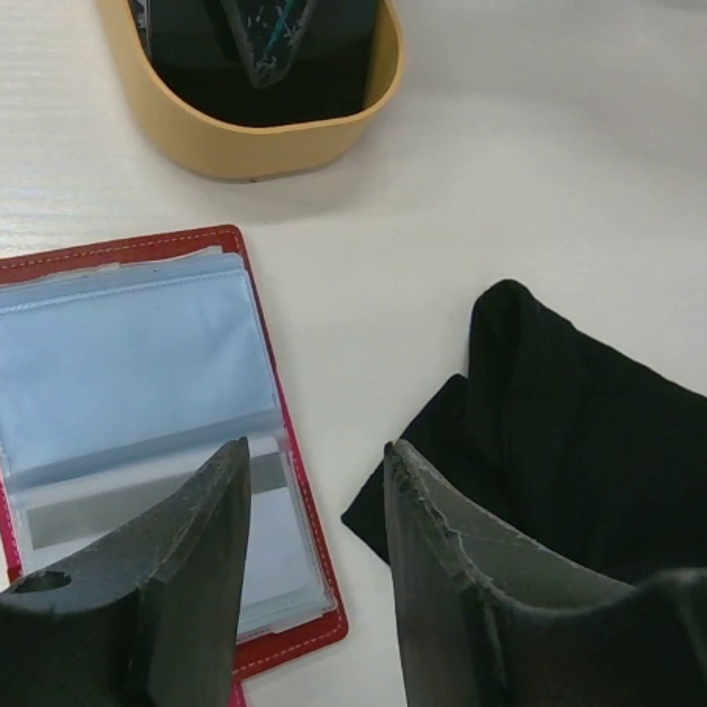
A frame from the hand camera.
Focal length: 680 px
How far ahead of the fingertips is the tan tray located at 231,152, measured along the gripper's pointing direction?
A: 264 millimetres
B: 526 millimetres
C: 66 millimetres
D: 132 millimetres

D

Which way must you shift to be aligned with the black cloth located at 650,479: left or right?
A: right
B: left

A

Distance, please: fingertips to the red card holder located at 273,648.
A: 111 millimetres
B: 418 millimetres
C: 215 millimetres
D: 811 millimetres

A

